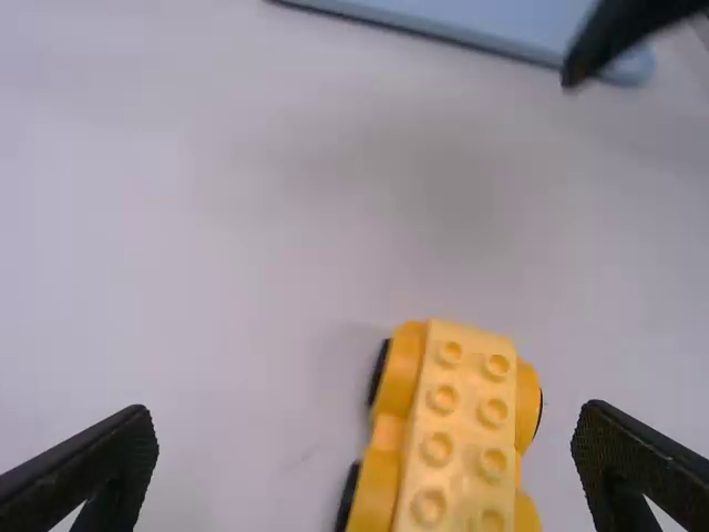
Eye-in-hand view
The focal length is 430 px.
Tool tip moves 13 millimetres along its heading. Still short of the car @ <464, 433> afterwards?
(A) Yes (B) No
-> A
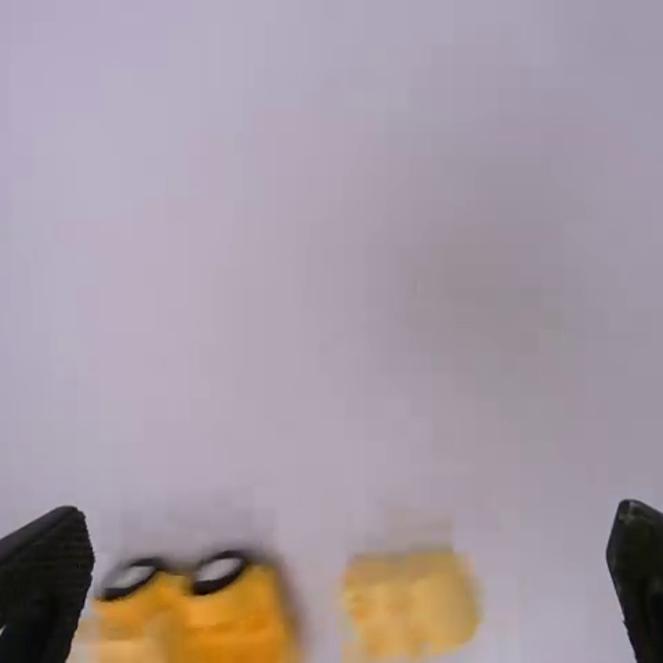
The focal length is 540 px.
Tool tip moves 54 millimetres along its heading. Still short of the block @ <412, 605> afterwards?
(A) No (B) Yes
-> B
